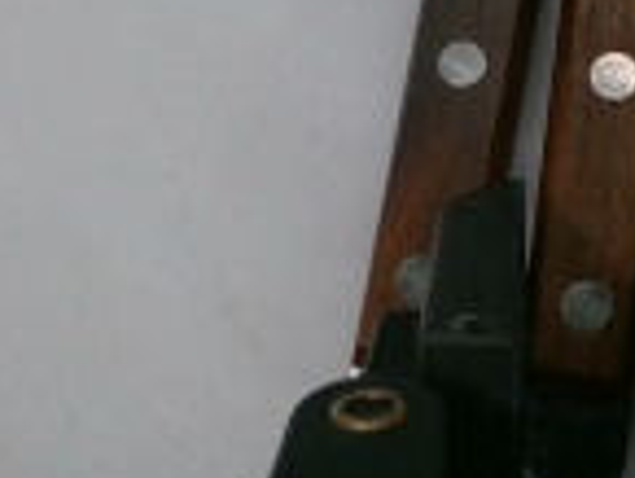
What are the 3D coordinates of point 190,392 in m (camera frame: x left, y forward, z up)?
(0.014, 0.120, -0.018)

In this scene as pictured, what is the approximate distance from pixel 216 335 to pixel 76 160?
0.03 metres

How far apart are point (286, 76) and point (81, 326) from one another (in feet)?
0.13

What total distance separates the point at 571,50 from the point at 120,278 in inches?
2.46

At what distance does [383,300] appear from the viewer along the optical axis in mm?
90

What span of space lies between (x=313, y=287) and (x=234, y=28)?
0.04m

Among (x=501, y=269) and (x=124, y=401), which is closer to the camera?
(x=501, y=269)

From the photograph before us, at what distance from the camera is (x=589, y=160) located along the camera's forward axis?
0.09m

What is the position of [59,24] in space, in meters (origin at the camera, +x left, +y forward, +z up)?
(0.034, 0.137, 0.030)

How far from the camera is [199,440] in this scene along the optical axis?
0.12 metres

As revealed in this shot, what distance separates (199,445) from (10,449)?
2.3 cm

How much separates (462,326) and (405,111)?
4.4cm

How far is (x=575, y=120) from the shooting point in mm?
92

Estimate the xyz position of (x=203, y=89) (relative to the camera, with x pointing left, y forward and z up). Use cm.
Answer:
(1.4, 12.9, 2.0)

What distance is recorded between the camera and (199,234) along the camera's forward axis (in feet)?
0.41

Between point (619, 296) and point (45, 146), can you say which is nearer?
point (619, 296)

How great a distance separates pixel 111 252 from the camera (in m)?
0.13

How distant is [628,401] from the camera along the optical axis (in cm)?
8.3

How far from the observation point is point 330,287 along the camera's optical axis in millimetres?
119

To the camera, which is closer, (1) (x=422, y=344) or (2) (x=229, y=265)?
(1) (x=422, y=344)

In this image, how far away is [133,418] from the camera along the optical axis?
121 millimetres
